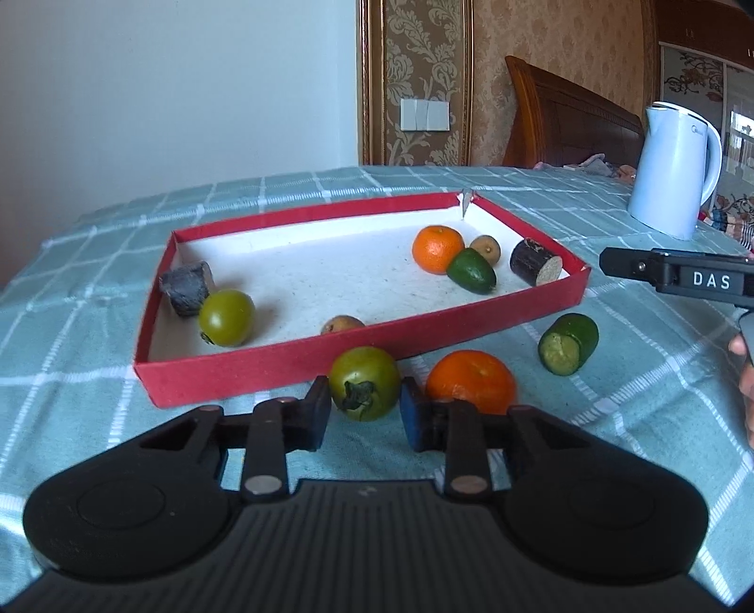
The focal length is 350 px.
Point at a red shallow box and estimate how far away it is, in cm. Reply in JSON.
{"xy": [310, 264], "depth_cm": 29.7}
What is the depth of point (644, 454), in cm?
13.0
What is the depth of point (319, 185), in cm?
54.0
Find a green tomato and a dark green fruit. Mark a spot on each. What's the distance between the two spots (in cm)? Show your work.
Green tomato: pixel (365, 377), depth: about 15.6 cm
Dark green fruit: pixel (470, 269), depth: about 25.5 cm
Offset across the image: about 9.7 cm
Depth offset = 25.5 - 15.6 = 9.9 cm
Straight-line distance = sqrt(offset across the image^2 + depth offset^2) = sqrt(9.7^2 + 9.9^2) = 13.9 cm
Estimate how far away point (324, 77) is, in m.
0.770
